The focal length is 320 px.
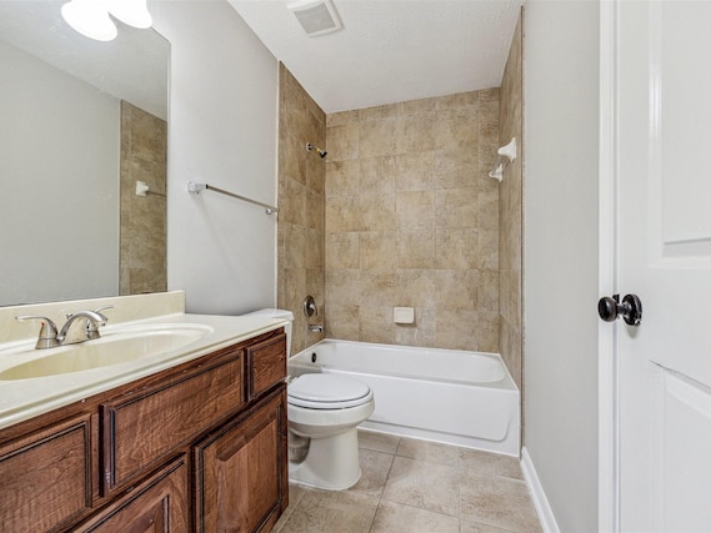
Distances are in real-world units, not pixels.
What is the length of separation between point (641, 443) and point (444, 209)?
2.06 meters

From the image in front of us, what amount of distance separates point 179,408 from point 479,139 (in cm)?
255

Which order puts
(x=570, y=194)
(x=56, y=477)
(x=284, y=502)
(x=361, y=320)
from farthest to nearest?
(x=361, y=320) > (x=284, y=502) > (x=570, y=194) > (x=56, y=477)

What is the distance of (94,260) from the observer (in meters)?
1.07

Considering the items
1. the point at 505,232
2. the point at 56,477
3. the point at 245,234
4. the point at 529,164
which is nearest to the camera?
the point at 56,477

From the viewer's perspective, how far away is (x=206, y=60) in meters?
1.53

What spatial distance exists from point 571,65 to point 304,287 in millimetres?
1949

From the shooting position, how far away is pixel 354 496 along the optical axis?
140 cm

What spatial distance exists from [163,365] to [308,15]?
1847 millimetres

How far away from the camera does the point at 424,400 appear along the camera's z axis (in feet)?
6.09

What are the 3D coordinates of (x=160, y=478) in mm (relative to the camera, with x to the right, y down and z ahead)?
(-436, 473, 697)

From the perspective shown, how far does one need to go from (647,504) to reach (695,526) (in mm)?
116

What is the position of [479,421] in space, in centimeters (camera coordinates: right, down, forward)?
(68, 85, 177)

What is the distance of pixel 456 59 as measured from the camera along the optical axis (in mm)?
2085

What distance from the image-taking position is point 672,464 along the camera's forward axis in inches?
21.9

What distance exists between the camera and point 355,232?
9.00ft

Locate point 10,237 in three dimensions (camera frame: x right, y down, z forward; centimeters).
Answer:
(-97, -8, 87)

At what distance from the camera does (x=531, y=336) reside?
149 centimetres

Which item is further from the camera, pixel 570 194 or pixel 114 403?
pixel 570 194

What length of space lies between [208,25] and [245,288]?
134cm

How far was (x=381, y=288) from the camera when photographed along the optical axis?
2677 millimetres

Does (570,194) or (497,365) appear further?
(497,365)

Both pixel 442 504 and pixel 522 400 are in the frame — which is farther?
pixel 522 400
